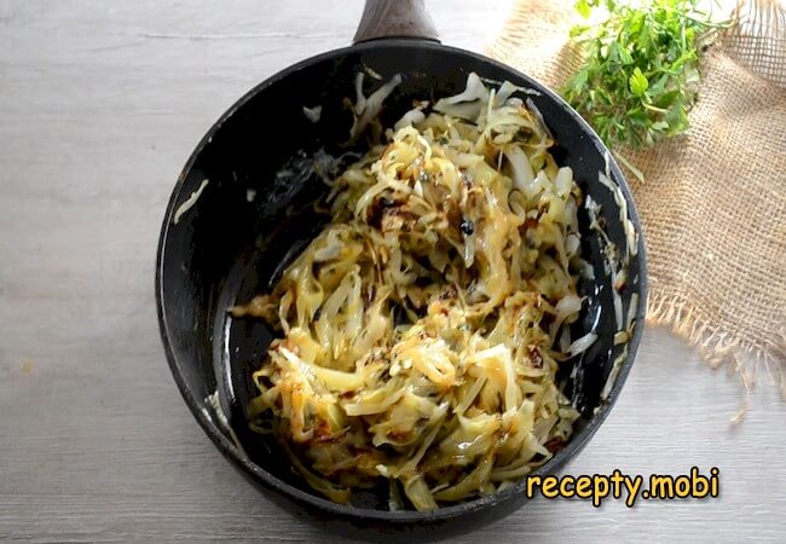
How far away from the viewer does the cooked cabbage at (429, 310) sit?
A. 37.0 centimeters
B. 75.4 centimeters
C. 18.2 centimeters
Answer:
B
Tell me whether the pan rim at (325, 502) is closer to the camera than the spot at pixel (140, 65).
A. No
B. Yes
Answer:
B
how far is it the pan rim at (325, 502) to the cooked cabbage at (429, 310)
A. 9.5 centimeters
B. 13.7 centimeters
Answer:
B
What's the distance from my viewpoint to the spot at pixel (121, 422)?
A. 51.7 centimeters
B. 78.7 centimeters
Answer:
B
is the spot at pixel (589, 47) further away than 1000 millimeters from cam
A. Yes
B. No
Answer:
B
